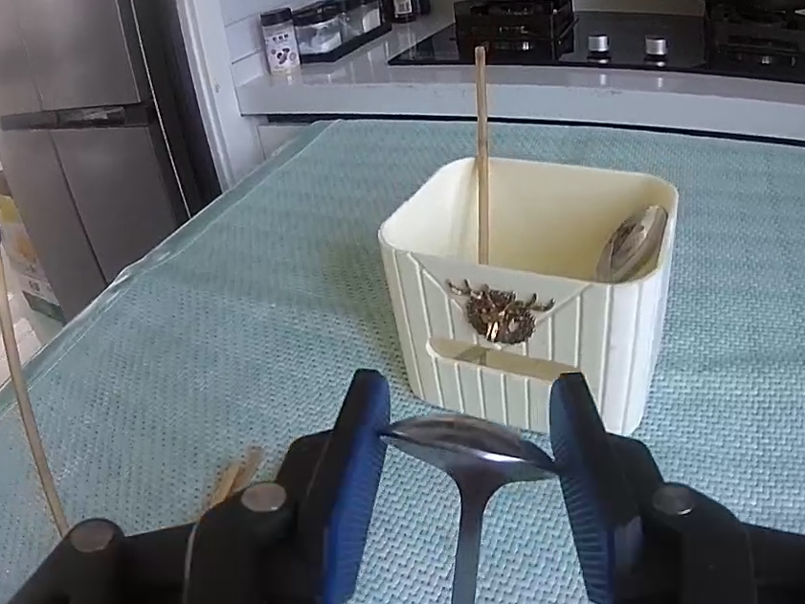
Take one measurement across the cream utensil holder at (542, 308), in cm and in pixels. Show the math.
True span: about 15.6 cm
Edges: (387, 279), (665, 311)
Span in the image = sqrt((665 - 387)^2 + (311 - 279)^2) = 280 px
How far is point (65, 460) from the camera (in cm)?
34.3
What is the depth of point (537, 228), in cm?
41.5
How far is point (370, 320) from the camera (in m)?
0.468
